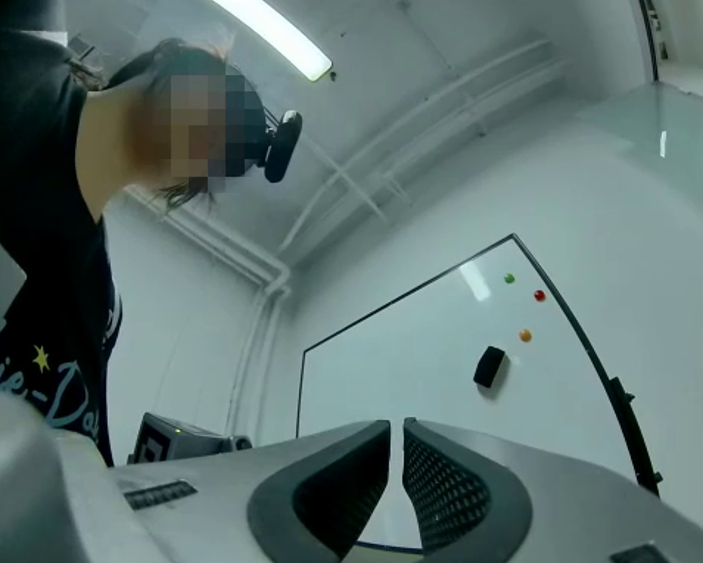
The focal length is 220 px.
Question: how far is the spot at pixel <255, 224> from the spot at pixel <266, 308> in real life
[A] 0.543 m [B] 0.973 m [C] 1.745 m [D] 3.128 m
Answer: B

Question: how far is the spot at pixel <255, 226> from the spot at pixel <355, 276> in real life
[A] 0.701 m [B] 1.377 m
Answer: B

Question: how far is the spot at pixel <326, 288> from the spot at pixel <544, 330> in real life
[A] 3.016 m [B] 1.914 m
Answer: B

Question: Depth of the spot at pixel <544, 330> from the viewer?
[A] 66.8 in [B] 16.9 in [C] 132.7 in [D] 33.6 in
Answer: B

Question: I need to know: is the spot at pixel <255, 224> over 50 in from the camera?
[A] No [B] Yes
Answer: B

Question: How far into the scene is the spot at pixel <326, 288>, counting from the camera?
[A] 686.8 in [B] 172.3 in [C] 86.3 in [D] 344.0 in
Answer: C

